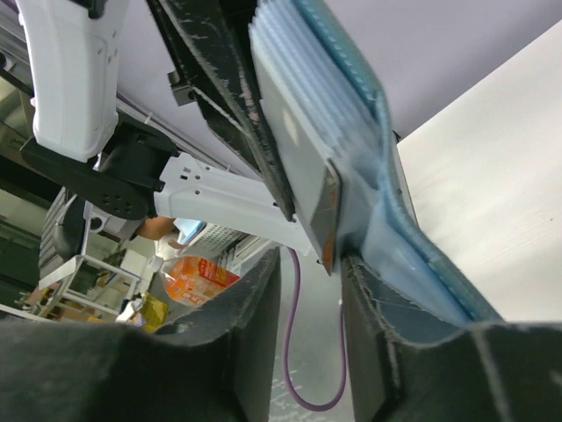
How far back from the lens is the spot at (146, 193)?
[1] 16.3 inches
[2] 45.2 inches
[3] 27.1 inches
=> [1]
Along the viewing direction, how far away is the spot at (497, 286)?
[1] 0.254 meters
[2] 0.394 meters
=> [2]
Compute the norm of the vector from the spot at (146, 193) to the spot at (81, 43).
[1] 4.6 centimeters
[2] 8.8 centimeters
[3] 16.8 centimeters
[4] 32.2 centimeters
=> [3]
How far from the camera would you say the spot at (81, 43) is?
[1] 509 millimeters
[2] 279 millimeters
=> [2]
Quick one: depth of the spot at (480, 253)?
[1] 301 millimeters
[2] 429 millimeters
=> [2]
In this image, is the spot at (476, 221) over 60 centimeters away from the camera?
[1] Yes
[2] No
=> [2]
